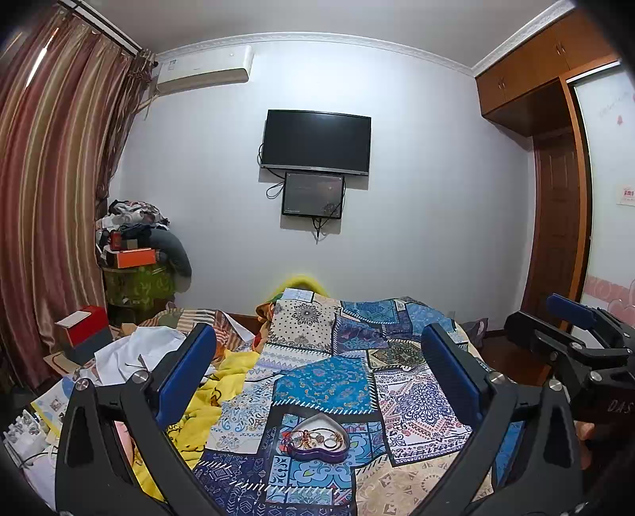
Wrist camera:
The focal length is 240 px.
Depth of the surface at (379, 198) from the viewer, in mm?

1657 mm.

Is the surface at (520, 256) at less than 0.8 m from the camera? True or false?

False.

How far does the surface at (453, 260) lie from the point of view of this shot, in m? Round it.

1.74 m.

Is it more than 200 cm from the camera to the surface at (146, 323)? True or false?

False.

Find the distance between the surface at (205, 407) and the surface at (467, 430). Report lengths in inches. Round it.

23 in.

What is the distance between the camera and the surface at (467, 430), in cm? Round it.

29 cm.

